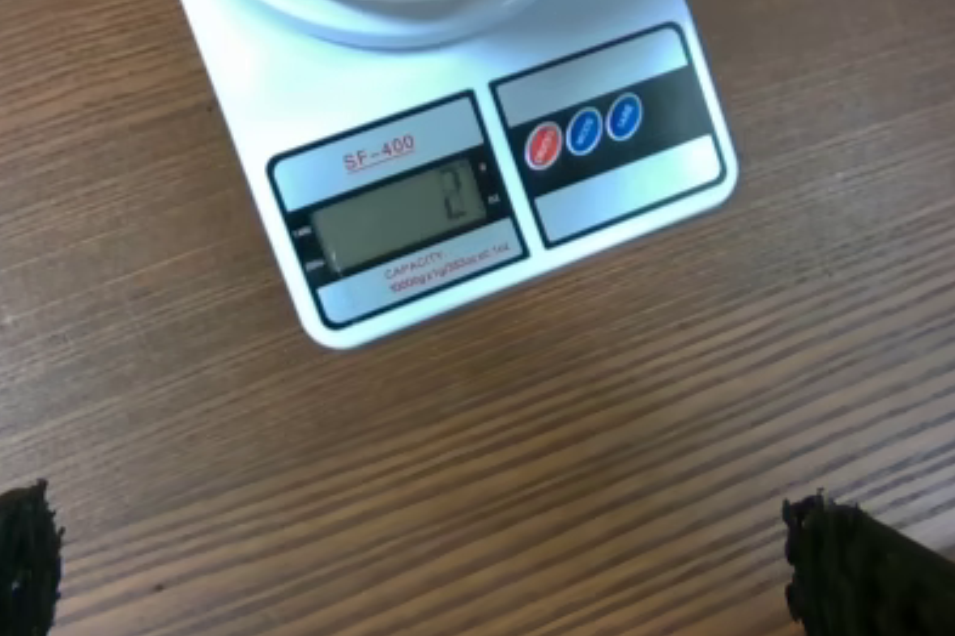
The grey display at (421, 207) is approximately 19 millimetres in width.
The picture puts the white scale at (458, 161) at a depth of 244 millimetres.
By my estimate, the grey display at (421, 207) is 243 millimetres from the camera.
The length of the grey display at (421, 207) is about 51 millimetres.
As the crow flies, the grey display at (421, 207) to the white scale at (458, 161) is 18 millimetres.
